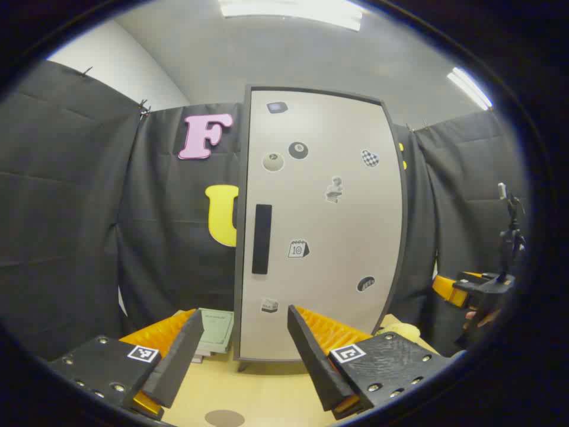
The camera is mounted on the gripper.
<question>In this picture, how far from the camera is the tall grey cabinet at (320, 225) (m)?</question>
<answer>0.381 m.</answer>
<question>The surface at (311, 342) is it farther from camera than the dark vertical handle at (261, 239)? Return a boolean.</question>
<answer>False</answer>
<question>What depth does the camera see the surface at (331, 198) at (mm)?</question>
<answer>386 mm.</answer>
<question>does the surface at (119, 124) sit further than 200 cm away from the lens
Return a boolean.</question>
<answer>False</answer>
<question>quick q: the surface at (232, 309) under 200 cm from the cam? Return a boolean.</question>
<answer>True</answer>
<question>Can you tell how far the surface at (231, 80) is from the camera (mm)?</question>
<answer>1950 mm.</answer>
